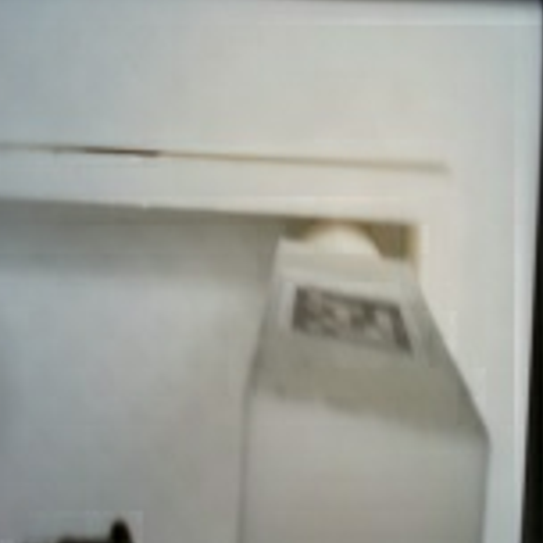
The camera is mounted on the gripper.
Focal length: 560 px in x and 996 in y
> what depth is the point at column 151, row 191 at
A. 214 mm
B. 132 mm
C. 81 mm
B
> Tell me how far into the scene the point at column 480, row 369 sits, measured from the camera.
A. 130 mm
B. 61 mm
A
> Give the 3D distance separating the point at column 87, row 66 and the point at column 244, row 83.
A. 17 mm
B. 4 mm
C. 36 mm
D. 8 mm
C
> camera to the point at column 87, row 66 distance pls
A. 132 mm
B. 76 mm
A
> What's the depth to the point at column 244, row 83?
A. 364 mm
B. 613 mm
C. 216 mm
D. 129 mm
D
